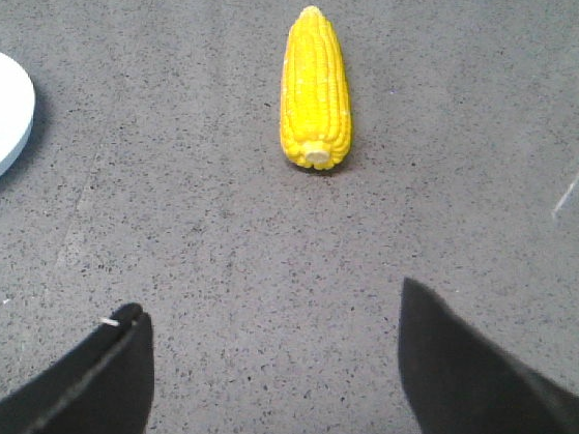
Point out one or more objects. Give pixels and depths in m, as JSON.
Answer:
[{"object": "corn", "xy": [317, 89], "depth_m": 0.363}]

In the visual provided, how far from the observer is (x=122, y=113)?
398 mm

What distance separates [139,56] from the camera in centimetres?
44.1

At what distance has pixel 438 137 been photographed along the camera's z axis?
1.327ft

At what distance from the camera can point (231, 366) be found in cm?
28.7

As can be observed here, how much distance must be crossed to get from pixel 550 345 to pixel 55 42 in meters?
0.449

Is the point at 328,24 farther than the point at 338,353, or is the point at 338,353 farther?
the point at 328,24

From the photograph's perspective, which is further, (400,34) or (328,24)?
(400,34)

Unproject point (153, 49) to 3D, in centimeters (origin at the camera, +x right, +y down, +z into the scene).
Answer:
(-12.1, -15.0, 44.8)

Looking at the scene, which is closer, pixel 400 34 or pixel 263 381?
pixel 263 381

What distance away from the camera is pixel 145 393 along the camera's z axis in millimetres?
109

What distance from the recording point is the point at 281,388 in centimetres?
28.2

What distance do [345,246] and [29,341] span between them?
0.197 m

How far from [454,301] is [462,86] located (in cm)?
21.0

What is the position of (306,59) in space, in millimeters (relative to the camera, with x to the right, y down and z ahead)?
(13, -120, 386)

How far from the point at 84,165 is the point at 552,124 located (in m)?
0.366

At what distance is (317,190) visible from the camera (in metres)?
0.365

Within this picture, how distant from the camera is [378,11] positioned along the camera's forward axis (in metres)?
0.504
